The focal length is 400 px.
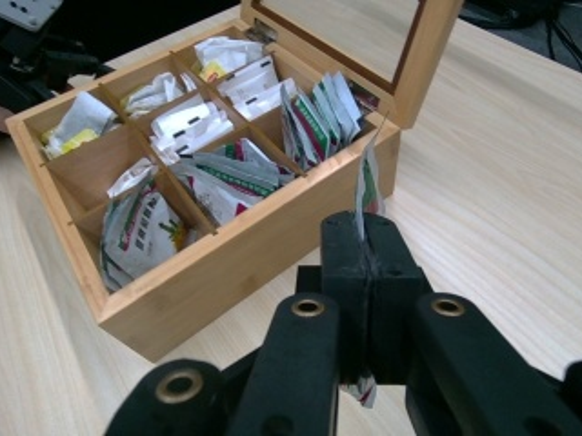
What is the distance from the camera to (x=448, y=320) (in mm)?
65

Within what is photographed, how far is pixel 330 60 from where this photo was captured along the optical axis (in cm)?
32.1

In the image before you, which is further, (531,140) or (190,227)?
(531,140)

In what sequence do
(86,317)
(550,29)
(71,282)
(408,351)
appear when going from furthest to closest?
1. (550,29)
2. (71,282)
3. (86,317)
4. (408,351)

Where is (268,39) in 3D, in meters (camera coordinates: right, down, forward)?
(-0.021, -0.168, 0.372)

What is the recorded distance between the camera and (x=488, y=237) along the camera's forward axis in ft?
0.992

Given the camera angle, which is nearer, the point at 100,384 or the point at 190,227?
the point at 100,384

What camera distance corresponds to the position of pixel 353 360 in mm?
81

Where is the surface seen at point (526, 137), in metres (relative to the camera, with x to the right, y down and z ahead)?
(0.225, -0.077, 0.360)

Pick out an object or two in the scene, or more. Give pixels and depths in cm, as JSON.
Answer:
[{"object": "box", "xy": [235, 264], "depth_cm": 26.2}]

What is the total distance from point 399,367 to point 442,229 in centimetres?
25.4

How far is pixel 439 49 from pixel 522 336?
199 millimetres

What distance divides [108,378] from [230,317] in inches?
3.53

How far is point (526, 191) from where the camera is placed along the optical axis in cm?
32.3

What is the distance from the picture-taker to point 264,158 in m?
0.276

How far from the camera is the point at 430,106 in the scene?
40.1 centimetres

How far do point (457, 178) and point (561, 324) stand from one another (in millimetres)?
141

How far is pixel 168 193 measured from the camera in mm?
295
